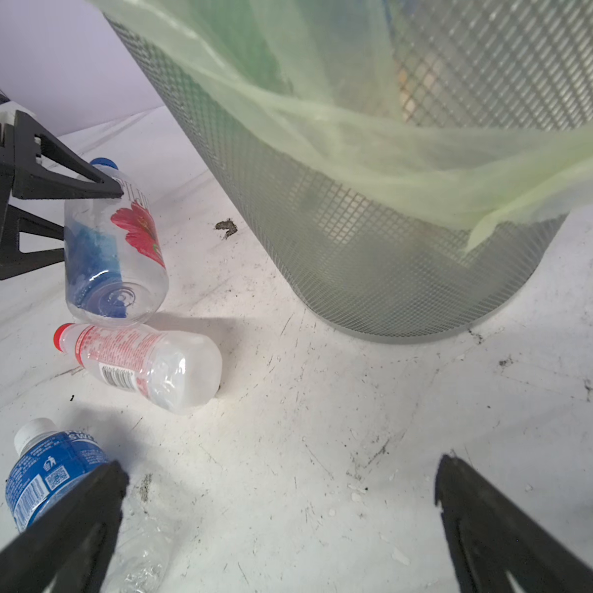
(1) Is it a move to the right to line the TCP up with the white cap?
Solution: no
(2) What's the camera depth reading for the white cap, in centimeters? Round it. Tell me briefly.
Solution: I'd estimate 28 cm.
